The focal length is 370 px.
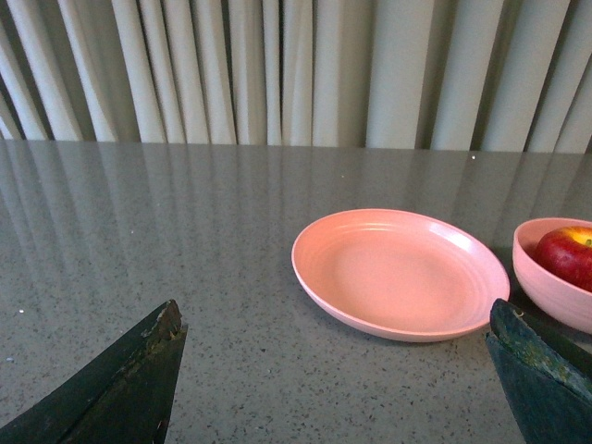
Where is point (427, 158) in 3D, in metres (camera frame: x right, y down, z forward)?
(0.246, -0.128, 0.686)

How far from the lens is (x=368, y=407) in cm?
24.3

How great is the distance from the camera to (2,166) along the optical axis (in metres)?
0.611

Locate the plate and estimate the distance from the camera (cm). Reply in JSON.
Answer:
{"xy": [400, 273], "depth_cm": 36.8}

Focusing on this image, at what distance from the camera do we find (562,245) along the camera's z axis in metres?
0.313

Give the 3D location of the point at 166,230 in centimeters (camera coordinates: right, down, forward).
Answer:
(-15.3, 0.4, 43.9)

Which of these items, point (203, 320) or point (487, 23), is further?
point (487, 23)

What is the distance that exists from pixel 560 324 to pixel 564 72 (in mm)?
540

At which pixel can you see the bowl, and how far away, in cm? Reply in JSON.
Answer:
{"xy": [551, 288], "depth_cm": 28.2}

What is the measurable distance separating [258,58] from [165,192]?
303 mm

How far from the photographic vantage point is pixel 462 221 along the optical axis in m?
0.475

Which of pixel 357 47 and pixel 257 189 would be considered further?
pixel 357 47

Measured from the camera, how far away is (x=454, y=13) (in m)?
0.632

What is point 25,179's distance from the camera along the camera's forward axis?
0.565 metres

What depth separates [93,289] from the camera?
342 mm

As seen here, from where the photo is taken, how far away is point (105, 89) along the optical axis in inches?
27.12

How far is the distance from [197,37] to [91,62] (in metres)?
0.199

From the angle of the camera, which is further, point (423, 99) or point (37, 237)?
point (423, 99)

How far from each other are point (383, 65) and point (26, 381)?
0.668 metres
